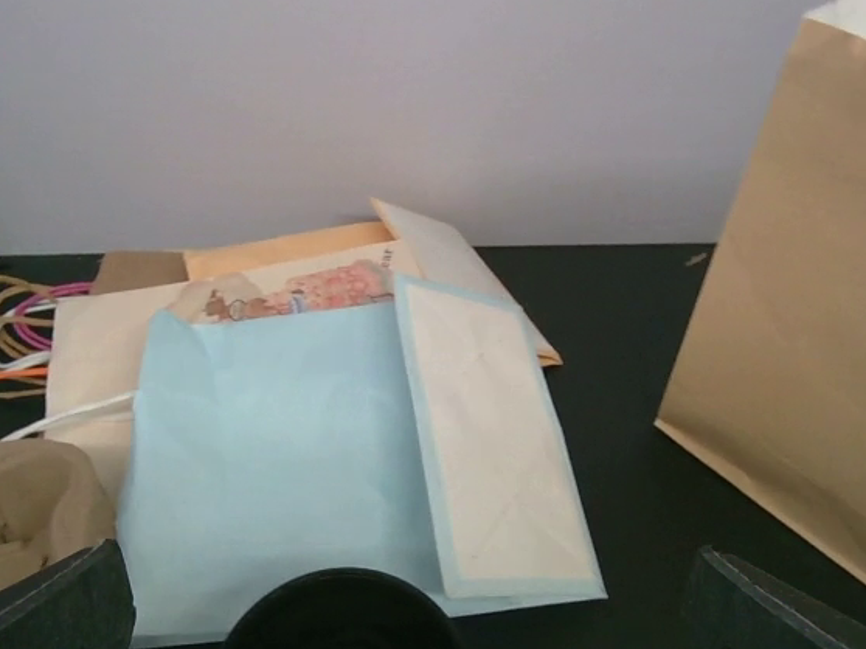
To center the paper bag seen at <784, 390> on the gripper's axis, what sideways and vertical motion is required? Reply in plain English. Move the gripper 20.6 centimeters to the right and 8.0 centimeters down.
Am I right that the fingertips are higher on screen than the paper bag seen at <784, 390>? No.
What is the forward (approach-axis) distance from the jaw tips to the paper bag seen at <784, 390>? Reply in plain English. Something like 22.8 centimeters.
